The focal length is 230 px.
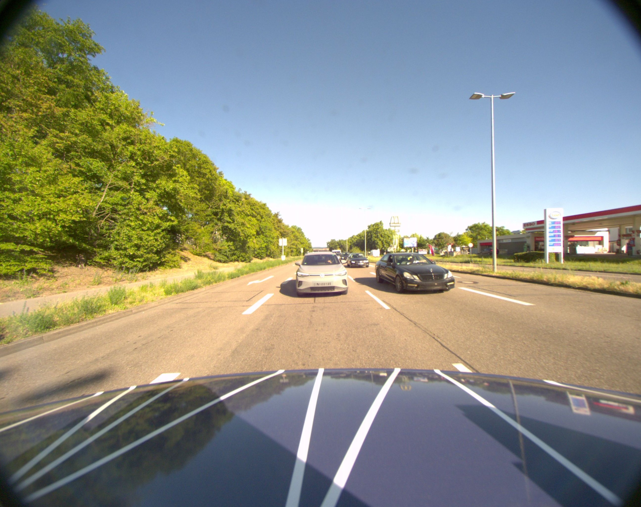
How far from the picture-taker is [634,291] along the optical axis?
6.90m

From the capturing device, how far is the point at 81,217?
1018 centimetres

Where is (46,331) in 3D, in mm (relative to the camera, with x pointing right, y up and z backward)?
(-5615, -1525, -4584)

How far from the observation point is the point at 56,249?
1182cm

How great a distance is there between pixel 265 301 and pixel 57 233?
29.0ft

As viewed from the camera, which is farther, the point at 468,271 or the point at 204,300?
the point at 468,271

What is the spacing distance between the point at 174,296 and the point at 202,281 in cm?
260

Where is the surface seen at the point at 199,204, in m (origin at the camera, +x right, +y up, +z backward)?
(-14.28, 6.01, -26.35)

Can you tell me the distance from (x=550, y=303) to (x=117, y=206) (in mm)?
19260

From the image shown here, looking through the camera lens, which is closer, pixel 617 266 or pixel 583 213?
pixel 617 266

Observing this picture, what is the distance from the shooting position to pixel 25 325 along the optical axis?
14.9ft

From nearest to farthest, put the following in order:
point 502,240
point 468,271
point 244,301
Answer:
point 244,301
point 468,271
point 502,240

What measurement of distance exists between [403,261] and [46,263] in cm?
1566

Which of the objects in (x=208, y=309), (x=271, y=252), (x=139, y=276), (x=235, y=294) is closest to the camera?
(x=208, y=309)

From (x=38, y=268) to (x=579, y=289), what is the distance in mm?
20192

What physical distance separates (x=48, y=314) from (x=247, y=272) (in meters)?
11.0

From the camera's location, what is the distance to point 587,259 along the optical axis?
87.5 feet

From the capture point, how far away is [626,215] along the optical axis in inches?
1062

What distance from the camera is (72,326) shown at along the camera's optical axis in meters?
5.05

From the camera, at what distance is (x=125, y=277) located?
11708mm

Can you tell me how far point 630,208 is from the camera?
25334mm

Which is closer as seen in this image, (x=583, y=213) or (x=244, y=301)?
(x=244, y=301)

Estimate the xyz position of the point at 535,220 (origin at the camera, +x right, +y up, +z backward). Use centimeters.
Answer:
(3473, 568, -3658)
